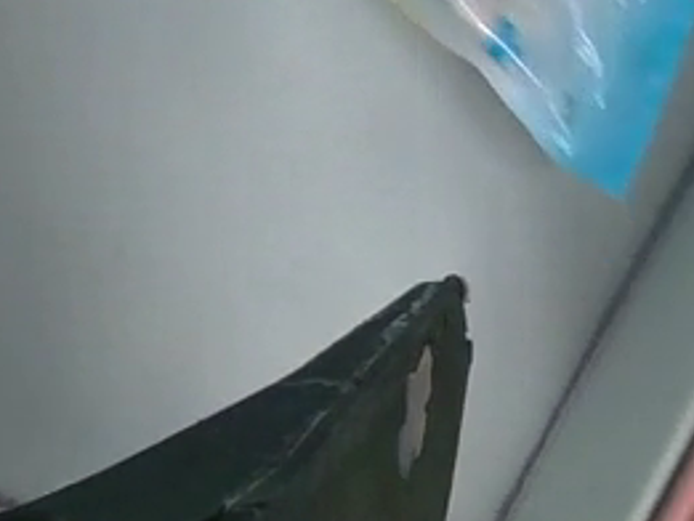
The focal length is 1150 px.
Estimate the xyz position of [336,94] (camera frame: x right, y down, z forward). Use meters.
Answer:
(-0.002, -0.045, 0.324)

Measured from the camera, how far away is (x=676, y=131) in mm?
335

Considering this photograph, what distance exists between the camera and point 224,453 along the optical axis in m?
0.10

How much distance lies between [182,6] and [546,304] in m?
0.13

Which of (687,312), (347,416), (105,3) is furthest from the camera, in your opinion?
(105,3)

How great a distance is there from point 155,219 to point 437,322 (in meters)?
0.19

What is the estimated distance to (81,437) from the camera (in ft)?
1.05

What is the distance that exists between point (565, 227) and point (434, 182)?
0.132 ft

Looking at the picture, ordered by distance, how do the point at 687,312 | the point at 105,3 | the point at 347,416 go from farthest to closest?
the point at 105,3 → the point at 687,312 → the point at 347,416

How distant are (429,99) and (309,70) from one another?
0.03 m

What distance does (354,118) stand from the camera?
0.32 m

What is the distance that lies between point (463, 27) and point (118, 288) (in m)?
0.11

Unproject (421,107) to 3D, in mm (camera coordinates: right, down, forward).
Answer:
(21, -43, 327)

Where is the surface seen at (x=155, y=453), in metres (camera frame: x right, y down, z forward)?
(-0.014, 0.015, 0.101)

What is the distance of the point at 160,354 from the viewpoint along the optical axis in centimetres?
32.1

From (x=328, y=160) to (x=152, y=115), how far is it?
1.78 inches

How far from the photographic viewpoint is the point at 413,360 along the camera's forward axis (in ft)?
0.40

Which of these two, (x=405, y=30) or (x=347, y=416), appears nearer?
(x=347, y=416)

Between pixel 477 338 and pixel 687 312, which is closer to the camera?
pixel 687 312

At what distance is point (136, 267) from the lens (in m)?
0.32

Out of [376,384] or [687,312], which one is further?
[687,312]

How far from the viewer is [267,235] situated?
1.059 feet

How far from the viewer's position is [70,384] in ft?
1.04
